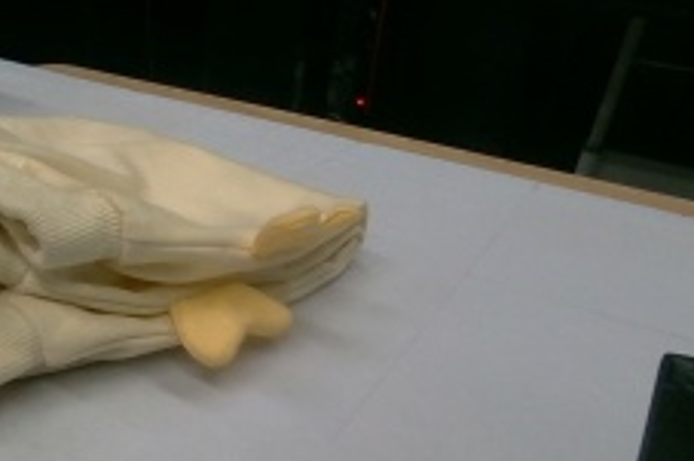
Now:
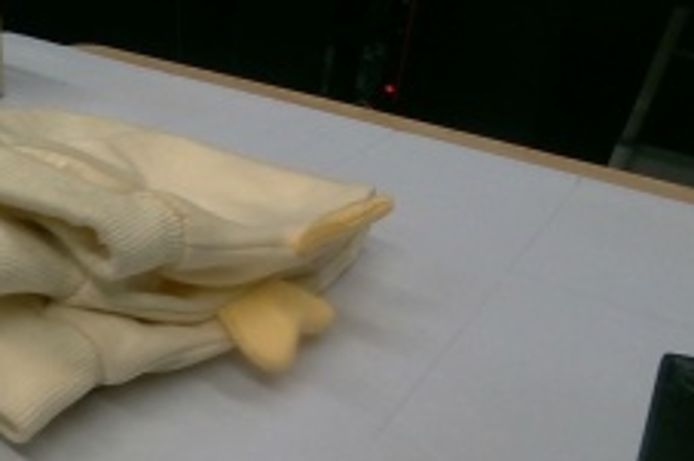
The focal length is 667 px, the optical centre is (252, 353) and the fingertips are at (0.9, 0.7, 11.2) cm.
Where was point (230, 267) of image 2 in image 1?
[177, 264]
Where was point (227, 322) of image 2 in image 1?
[175, 316]
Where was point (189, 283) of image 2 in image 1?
[138, 277]
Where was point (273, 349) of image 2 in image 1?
[212, 345]
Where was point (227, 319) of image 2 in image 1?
[175, 313]
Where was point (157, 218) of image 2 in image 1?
[94, 213]
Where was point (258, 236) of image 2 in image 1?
[205, 235]
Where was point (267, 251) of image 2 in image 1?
[216, 251]
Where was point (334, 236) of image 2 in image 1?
[289, 243]
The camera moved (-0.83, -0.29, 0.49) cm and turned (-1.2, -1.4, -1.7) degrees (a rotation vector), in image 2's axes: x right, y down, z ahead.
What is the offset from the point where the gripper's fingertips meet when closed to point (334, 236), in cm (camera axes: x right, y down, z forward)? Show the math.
Match in image 1: (289, 243)
Lens distortion: small
Without the rotation = (289, 243) rotated by (1.2, 1.4, 1.7) degrees = (309, 230)
Parallax in x = 309 - 334 = -25 px
Pixels from centre = 309 - 252 = 57 px
Depth = (focal length * move right - pixels from centre * move ahead) / parallax = (667 * (-0.83) - 57 * 0.49) / (-25) = (-553.61 - 27.93) / (-25) = -581.54 / (-25) = 23.3 cm
Right of the camera = (x - centre x) * depth / focal length = (334 - 252) * 23.3 / 667 = 2.9 cm
Down from the camera = (y - centre y) * depth / focal length = (236 - 353) * 23.3 / 667 = -4.1 cm
Offset = (right, down, depth) - fingertips = (2.9, -4.1, 23.3) - (0.9, 0.7, 11.2) = (2.0, -4.8, 12.1) cm
Is that point where the fingertips would close? no
